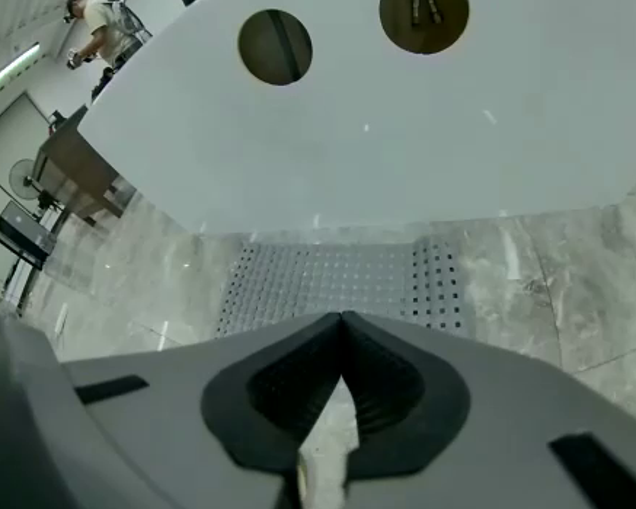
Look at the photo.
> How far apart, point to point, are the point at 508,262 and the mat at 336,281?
40 cm
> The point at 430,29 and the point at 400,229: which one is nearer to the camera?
the point at 430,29
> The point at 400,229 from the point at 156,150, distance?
64 cm
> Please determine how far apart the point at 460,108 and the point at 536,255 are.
39 cm
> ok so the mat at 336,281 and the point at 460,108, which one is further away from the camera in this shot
the mat at 336,281
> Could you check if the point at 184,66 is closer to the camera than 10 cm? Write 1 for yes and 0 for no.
0
